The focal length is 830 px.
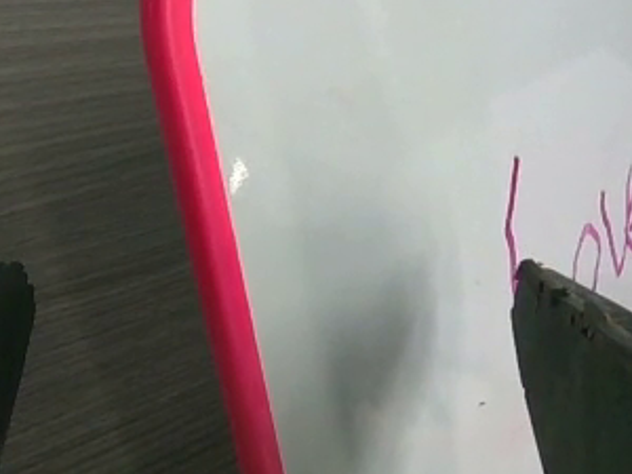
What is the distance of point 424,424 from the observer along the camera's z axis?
0.170 m

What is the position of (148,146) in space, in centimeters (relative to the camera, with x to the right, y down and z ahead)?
(-6.3, -3.4, 30.8)

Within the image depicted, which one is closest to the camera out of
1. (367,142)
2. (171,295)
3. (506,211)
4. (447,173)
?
(367,142)

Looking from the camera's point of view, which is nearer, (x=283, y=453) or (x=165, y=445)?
(x=283, y=453)

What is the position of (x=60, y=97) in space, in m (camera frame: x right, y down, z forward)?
(-0.093, -0.050, 0.294)

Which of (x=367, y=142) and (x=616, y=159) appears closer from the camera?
(x=367, y=142)

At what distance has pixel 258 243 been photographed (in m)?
0.127

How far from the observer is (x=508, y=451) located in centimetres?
20.0

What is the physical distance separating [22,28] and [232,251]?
212 mm

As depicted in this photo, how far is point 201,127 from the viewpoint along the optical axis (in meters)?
0.114

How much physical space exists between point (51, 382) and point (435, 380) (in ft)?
0.438

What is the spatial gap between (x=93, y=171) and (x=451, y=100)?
6.52 inches

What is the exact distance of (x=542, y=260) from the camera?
0.673 ft

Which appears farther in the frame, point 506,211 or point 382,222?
point 506,211

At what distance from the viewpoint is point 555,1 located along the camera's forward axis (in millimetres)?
193

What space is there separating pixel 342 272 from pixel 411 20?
48mm

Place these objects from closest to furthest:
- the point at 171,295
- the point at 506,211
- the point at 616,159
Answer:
the point at 506,211
the point at 616,159
the point at 171,295

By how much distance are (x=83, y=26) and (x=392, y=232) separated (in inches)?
8.10

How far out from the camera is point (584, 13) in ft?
0.677

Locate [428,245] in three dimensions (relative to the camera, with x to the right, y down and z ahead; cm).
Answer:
(2.2, 0.1, 16.4)

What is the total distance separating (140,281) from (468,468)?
141 mm

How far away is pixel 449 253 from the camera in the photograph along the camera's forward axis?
0.558ft

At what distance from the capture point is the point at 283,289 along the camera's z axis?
133mm
